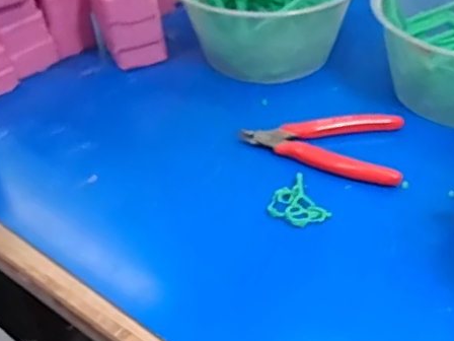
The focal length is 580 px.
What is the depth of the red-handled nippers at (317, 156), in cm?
44.0
